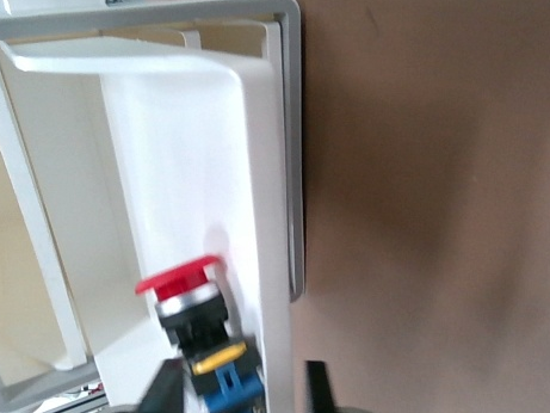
I need to know: is point column 229, row 56 over 7 cm from the camera? True or false?
true

Is point column 295, row 66 further away from the camera than point column 276, row 352? True or false?
true

How far from the camera would you say point column 252, row 100 is? Reply in plain English.
About 13.6 cm from the camera.

In terms of depth, which comes first from the camera: point column 149, row 223 or point column 498, row 308? Reply in plain English.
Point column 498, row 308, I think.

Say whether point column 265, row 320 is located less than 30 cm from the camera that shot this. True or false?
true

How far from point column 265, row 320 is point column 498, row 308? Reply in plain English.
Roughly 16.9 cm.

